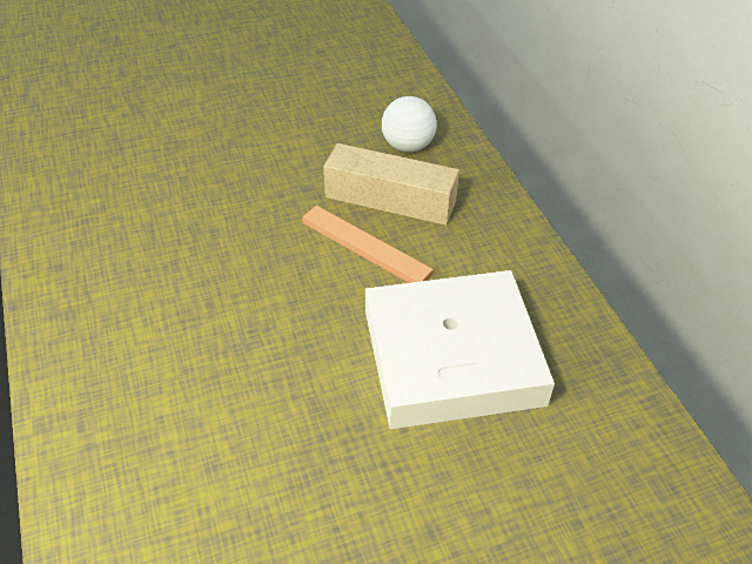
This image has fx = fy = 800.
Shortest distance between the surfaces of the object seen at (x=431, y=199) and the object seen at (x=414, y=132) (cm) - 3.8 cm
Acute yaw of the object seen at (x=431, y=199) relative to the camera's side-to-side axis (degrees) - 19 deg
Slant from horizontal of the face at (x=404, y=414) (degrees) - 90 deg
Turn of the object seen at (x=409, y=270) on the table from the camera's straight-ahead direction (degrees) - 53 deg
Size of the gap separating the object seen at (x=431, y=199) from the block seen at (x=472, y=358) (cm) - 9.3 cm
